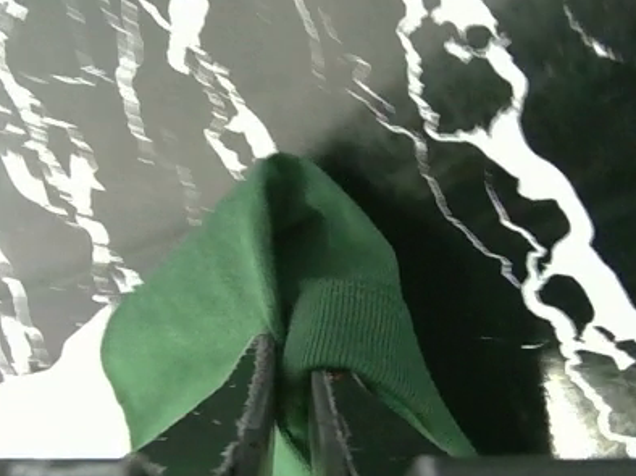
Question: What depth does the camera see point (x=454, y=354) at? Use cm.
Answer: 15.7 centimeters

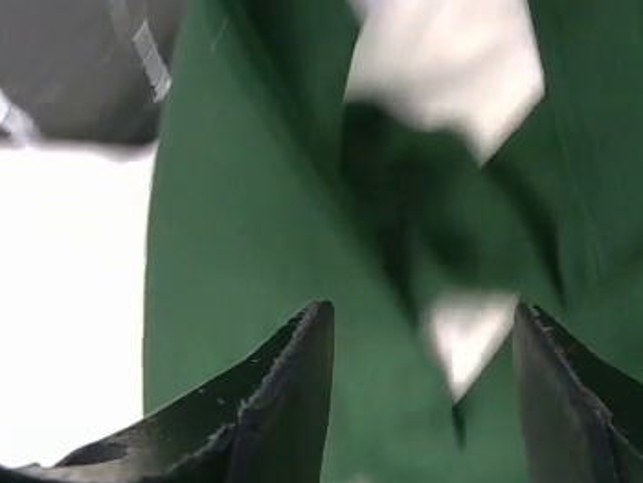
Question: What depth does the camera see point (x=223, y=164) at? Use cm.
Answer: 16.8 centimeters

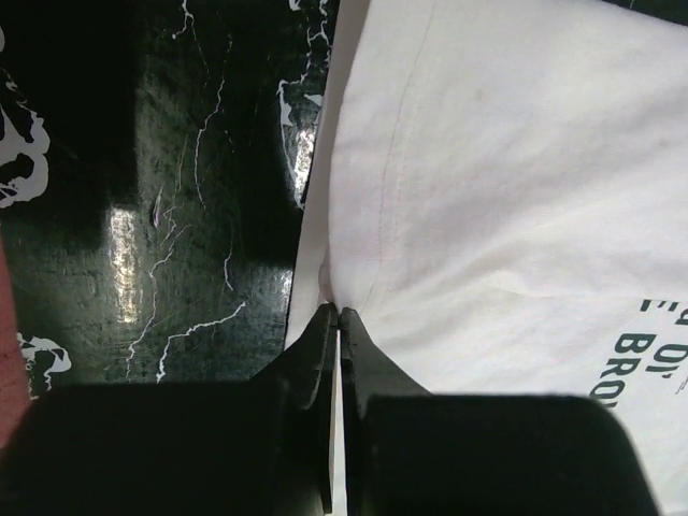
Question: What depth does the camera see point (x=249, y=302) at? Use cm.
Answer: 16.4 centimeters

